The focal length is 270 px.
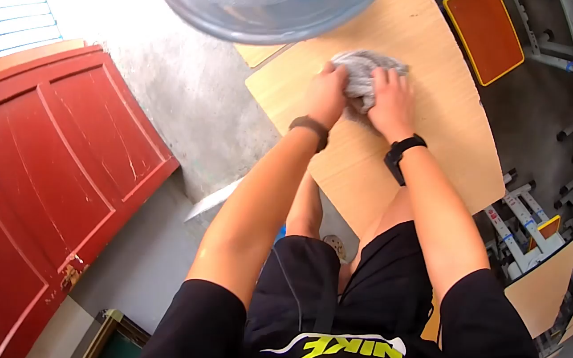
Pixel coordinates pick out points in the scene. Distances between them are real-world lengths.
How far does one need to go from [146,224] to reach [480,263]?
1.504 meters

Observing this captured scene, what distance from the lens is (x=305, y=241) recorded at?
0.750m

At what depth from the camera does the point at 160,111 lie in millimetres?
1476

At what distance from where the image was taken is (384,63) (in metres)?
0.487

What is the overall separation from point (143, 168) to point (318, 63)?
120.8 centimetres

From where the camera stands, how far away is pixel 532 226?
0.962m

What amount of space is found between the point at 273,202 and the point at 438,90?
0.437m

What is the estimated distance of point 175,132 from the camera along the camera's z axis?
5.029 feet

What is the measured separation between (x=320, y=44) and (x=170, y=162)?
4.337ft

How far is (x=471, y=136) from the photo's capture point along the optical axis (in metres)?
0.538

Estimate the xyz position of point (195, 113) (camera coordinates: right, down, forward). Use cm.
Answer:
(-51.5, -35.5, 144.9)

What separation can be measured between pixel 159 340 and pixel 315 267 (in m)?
0.484

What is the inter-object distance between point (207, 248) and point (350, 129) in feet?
1.422

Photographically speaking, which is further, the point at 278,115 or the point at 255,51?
the point at 278,115

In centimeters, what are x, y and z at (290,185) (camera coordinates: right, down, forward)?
(0.5, 1.0, 38.5)

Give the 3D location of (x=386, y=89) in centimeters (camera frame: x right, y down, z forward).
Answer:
(18.7, -16.3, 46.8)

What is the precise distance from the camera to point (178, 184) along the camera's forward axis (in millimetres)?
1692

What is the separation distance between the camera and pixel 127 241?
1.198m

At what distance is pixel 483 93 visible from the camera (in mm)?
1145
